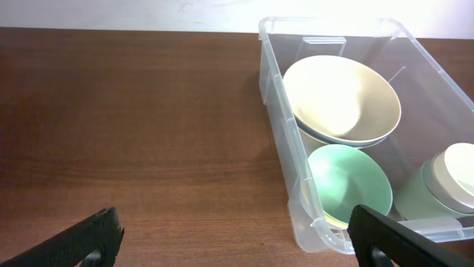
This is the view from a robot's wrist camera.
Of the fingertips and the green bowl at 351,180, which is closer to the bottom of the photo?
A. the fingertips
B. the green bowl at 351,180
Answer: A
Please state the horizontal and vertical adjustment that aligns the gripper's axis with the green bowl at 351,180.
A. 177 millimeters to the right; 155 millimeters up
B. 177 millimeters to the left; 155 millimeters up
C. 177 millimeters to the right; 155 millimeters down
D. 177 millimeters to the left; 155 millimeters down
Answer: C
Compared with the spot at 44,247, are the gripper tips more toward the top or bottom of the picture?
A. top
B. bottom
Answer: A
